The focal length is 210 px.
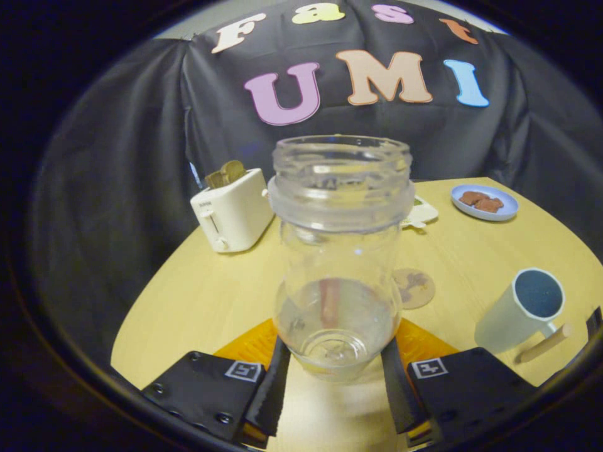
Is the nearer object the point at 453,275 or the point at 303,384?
the point at 303,384

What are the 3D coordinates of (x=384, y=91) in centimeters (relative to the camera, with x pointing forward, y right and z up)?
(56.7, 27.5, 58.6)

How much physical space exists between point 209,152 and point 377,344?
0.943 meters

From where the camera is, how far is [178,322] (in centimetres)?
29.1

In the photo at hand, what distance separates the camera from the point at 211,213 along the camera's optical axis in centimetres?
39.5

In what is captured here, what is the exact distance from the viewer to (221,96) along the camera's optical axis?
649 millimetres

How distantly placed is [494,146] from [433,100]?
38.0 cm

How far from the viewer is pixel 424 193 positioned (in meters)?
0.553

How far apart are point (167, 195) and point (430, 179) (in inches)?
43.16

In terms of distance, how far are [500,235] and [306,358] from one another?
1.542 ft

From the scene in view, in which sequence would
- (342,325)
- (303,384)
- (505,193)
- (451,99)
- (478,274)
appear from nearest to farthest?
1. (342,325)
2. (303,384)
3. (478,274)
4. (505,193)
5. (451,99)

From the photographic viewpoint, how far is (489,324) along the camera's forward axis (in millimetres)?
127

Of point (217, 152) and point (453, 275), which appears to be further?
point (217, 152)

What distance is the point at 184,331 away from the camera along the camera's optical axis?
27.1 centimetres

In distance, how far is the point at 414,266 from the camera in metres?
0.300

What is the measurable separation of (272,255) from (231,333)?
20.4cm

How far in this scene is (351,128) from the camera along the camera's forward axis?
675 mm

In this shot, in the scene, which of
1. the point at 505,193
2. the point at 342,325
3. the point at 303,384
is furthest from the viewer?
the point at 505,193

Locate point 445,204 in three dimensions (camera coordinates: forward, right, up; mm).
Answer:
(457, 382, 71)

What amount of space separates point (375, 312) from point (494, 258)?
34.9 cm

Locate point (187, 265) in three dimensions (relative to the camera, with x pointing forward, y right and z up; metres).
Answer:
(0.476, -0.306, -0.113)

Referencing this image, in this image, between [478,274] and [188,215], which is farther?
[188,215]

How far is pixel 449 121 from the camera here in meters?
0.561
